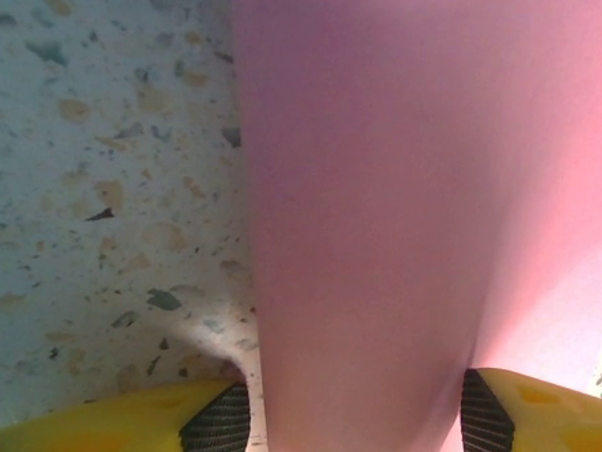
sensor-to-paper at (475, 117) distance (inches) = 3.0
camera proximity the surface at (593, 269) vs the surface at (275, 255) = surface at (275, 255)
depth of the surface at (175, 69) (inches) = 2.5
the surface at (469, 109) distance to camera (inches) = 2.9
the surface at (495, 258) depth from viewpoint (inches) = 3.6
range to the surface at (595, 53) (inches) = 3.1
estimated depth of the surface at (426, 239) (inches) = 3.3
